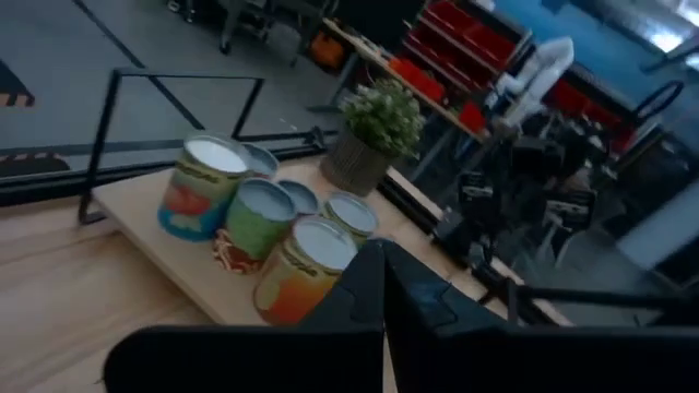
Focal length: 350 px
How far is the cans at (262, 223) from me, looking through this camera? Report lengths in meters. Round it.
0.34 m.

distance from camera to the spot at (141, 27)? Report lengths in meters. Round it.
2.86 m.

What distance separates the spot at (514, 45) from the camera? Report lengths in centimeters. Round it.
359 cm.

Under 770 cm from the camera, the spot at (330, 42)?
Yes.

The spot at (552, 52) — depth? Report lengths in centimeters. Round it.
226 cm.

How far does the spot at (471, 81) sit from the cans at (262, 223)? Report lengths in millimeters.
3882 mm.

